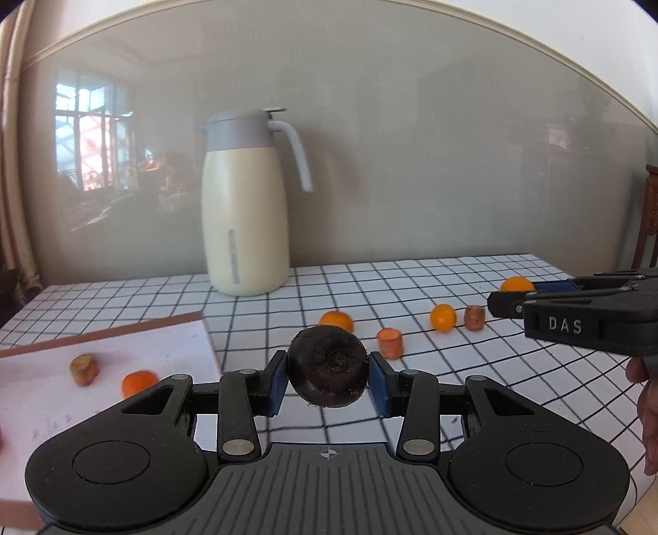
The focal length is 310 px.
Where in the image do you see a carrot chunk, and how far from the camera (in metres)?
(84, 369), 0.239 metres

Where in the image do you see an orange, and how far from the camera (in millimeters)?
[138,383], 223 millimeters

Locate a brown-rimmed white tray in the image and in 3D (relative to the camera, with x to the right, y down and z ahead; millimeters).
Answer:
(165, 346), at (-182, 70, 304)

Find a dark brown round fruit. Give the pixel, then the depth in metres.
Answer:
[329, 354], 0.137 metres

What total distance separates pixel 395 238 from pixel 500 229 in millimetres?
272

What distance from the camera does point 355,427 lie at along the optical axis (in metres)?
0.23

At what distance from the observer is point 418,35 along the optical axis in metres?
0.44

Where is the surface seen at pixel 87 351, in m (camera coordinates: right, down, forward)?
(-0.268, 0.076, 0.259)

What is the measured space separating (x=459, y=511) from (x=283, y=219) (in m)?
0.44

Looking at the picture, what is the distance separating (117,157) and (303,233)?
40.4 cm

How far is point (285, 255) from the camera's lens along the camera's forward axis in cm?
47.4

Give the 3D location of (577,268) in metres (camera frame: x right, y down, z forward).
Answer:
(0.775, -0.045, 0.729)

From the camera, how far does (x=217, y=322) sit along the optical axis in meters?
0.39

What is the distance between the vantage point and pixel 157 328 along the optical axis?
11.69 inches

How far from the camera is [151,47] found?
377 millimetres

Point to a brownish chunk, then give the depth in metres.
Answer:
(474,318), 0.351 metres

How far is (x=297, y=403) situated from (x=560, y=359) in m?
0.31

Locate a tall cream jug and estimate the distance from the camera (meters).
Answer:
(245, 202), 0.400 meters

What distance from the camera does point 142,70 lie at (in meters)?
0.39

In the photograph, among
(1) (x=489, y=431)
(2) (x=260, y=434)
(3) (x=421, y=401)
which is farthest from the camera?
(2) (x=260, y=434)

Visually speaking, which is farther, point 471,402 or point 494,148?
point 494,148

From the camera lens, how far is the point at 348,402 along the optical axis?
13.2 cm

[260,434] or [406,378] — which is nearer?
[406,378]
